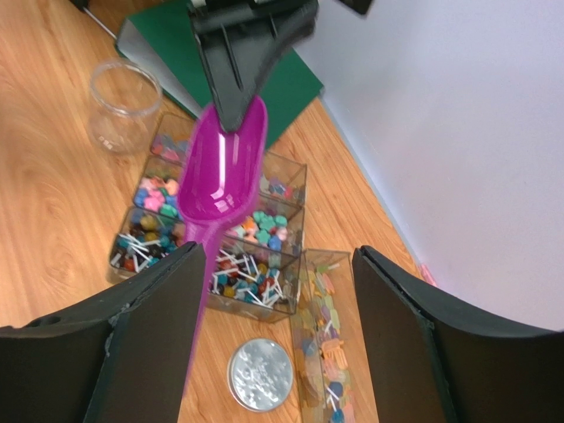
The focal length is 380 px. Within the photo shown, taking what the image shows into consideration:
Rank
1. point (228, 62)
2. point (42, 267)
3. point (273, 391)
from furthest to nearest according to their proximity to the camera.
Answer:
1. point (273, 391)
2. point (42, 267)
3. point (228, 62)

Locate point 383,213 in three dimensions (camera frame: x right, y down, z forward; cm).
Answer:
(19.4, 0.4, 72.7)

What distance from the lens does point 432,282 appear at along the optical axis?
27.73 inches

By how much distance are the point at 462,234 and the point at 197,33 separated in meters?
0.555

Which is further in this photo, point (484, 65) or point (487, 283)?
point (487, 283)

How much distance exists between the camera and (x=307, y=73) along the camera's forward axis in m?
0.792

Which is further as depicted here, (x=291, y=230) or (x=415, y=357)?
(x=291, y=230)

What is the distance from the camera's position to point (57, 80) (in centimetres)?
53.7

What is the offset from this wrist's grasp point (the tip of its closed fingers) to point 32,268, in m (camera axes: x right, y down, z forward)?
(-0.278, 0.047, 0.270)

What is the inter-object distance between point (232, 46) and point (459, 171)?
0.484 m

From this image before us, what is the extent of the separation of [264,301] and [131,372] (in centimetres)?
44.2

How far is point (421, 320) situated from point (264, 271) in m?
0.465

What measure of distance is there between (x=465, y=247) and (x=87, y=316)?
679mm

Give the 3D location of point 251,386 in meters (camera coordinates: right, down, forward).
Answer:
(-0.037, 0.214, 0.461)

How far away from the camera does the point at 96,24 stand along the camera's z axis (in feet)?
2.016

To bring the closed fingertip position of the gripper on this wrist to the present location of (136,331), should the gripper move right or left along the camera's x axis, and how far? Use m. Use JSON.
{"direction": "left", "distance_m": 0.030}

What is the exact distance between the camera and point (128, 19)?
0.533m

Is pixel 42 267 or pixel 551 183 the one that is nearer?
pixel 42 267

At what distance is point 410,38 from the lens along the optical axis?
0.643 meters

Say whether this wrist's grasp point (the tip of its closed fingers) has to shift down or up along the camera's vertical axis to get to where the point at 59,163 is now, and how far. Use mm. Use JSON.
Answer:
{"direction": "up", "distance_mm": 79}

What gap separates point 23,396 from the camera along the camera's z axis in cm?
5.2

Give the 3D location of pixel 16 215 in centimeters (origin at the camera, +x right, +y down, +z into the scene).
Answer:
(-31.0, 0.5, 43.5)

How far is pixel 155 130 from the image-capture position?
56.2 centimetres

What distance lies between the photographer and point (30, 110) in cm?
49.9

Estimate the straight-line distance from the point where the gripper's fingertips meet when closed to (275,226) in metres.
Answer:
0.421

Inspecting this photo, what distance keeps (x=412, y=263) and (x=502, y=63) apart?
35.8 centimetres

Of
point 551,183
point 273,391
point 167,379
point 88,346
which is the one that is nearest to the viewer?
point 88,346
